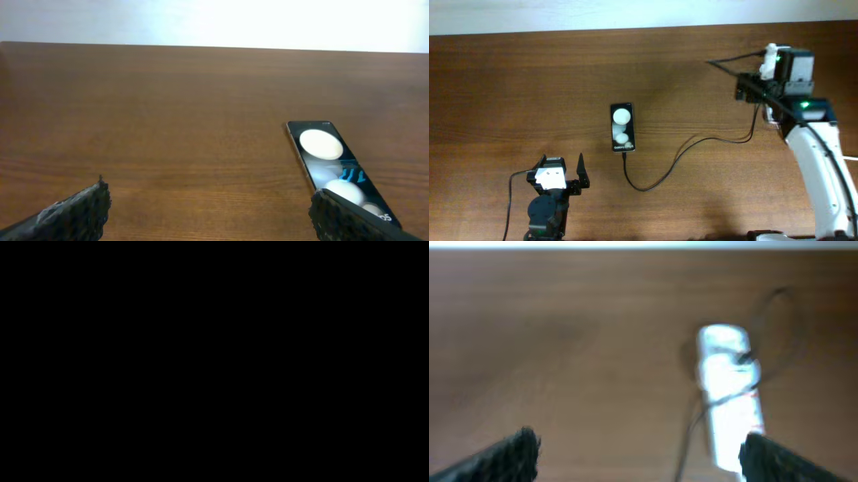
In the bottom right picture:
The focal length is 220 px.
Question: Quick check: fingertips to the white socket at pixel (732, 418), along the approach axis, how far? No need to be exact.
Answer: About 165 mm

Question: The gripper needs to line up with the white socket at pixel (732, 418); what side-to-side move does that take? No need to be exact.
Answer: Right 124 mm

